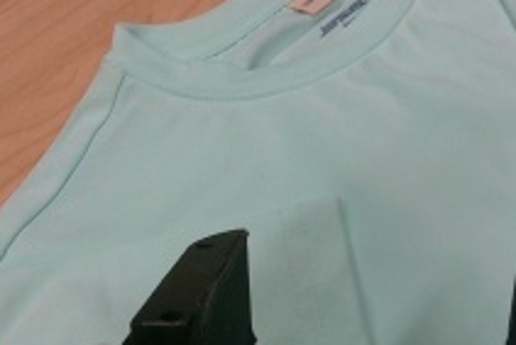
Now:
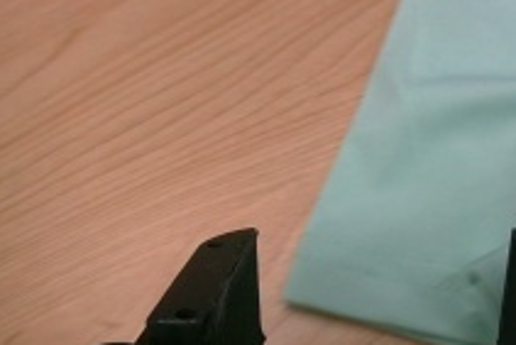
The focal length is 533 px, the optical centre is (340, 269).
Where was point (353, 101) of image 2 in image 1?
out of view
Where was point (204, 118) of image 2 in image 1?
out of view
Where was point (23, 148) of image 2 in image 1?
out of view
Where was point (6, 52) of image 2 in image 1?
out of view
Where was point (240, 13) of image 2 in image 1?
out of view
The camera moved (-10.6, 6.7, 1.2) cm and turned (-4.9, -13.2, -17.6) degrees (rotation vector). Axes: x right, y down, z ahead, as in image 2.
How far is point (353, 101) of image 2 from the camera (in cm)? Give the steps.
Same point in image 1: out of view, so can't triangulate
Estimated depth: about 15.4 cm
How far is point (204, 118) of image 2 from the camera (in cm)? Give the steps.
Same point in image 1: out of view, so can't triangulate
Estimated depth: about 16.0 cm
